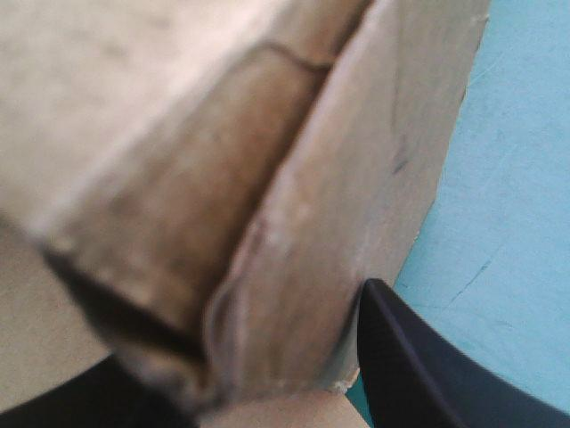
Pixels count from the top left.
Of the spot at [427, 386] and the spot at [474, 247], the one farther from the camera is the spot at [474, 247].
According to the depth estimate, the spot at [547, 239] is 21 cm from the camera.
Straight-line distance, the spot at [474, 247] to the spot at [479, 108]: 8 cm.
